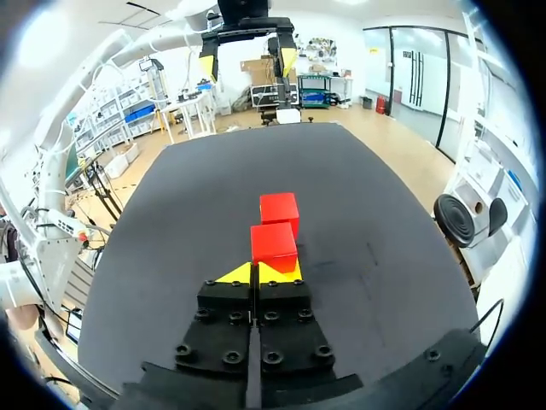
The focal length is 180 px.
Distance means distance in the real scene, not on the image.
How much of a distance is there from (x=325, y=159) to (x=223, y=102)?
12.784 ft

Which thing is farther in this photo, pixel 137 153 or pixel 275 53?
pixel 137 153

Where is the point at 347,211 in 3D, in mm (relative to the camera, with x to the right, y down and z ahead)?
(150, 22, 287)

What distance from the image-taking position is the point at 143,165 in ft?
7.622

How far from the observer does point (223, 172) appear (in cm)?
41.8

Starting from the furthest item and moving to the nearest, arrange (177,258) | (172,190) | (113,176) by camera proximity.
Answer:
1. (113,176)
2. (172,190)
3. (177,258)

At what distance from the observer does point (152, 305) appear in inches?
7.41

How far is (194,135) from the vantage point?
9.139ft

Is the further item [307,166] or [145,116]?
[145,116]

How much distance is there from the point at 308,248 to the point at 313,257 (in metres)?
0.016

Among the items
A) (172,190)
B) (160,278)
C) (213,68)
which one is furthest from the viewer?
(172,190)

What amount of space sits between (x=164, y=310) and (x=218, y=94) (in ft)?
13.731

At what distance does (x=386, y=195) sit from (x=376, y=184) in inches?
1.39

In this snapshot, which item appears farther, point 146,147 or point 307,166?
point 146,147

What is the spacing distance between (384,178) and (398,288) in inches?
10.12

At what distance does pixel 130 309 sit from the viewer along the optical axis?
0.178m

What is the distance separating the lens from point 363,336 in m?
0.137

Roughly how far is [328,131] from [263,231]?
54.1 cm

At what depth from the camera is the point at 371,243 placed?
0.233 meters

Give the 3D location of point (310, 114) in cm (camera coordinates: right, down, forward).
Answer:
(96.8, -164.3, 314.2)

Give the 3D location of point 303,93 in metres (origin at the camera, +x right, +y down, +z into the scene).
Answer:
(0.911, -2.270, 3.353)

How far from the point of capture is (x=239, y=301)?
0.069m

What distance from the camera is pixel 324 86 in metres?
3.394
